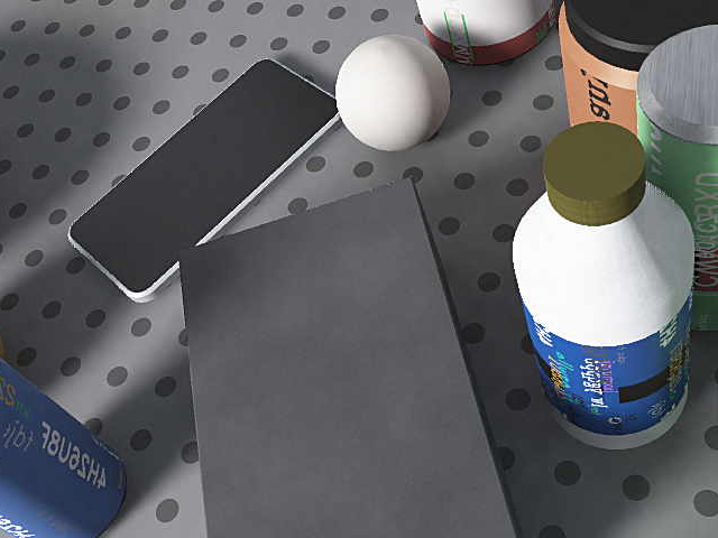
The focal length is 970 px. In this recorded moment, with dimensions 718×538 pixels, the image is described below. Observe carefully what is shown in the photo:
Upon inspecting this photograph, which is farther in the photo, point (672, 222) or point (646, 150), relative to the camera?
point (646, 150)

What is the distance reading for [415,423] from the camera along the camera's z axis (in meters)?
0.352

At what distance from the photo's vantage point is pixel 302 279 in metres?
0.400

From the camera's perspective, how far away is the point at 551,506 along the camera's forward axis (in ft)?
1.272

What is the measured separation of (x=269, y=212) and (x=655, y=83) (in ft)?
0.794

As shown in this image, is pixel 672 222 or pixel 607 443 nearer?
pixel 672 222

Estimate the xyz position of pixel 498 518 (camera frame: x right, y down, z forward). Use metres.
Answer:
(0.047, 0.084, 0.325)

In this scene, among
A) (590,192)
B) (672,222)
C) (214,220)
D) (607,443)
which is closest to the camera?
(590,192)

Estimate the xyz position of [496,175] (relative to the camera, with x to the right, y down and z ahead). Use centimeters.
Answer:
(6.9, -4.7, 48.4)

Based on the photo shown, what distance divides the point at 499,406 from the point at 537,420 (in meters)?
0.018

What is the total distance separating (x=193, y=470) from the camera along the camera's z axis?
1.442 ft

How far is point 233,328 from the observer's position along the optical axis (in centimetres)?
39.6

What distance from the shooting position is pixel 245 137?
0.532m

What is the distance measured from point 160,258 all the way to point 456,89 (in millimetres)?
180

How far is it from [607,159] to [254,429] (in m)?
0.169

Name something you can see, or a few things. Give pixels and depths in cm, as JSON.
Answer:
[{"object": "ball", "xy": [393, 92], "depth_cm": 46.3}, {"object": "bottle", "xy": [607, 289], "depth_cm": 30.0}, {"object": "phone", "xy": [204, 177], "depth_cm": 52.3}]

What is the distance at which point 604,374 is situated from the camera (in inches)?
13.26

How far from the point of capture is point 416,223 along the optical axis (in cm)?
40.0
